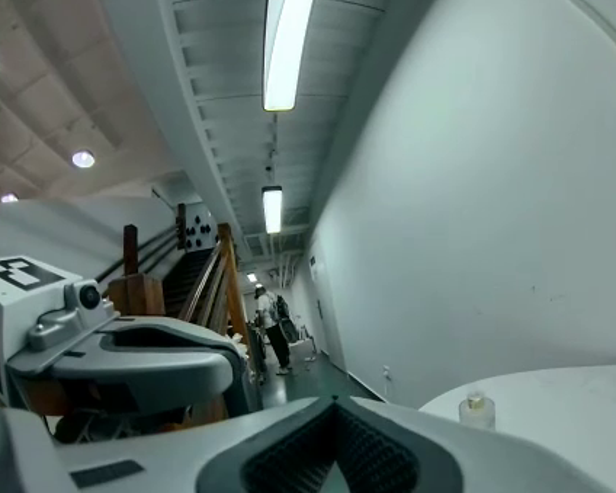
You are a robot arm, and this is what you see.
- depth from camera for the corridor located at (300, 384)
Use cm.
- 292.1 cm
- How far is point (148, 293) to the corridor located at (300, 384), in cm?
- 295.3 cm
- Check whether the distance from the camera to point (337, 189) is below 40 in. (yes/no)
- No
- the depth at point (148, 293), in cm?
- 73.2 cm
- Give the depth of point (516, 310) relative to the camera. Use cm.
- 52.1 cm
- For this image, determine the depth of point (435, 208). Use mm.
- 924 mm
